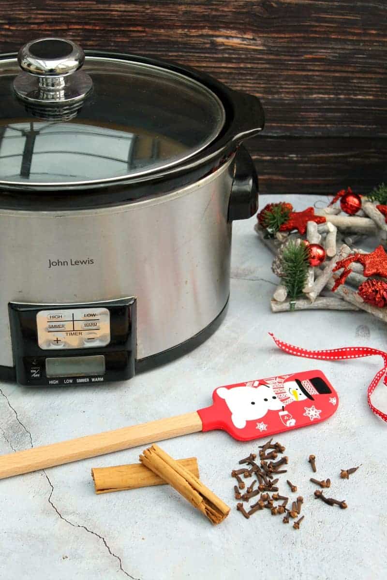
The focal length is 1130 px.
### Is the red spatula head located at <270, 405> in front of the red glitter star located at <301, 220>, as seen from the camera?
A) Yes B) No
A

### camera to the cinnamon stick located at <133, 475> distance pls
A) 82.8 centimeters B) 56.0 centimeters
A

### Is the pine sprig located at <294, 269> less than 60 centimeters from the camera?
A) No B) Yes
A

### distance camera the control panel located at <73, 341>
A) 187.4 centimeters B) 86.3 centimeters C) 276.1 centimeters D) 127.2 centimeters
B

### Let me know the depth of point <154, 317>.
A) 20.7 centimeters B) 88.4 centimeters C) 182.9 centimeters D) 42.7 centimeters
B

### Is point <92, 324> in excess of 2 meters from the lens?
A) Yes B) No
B

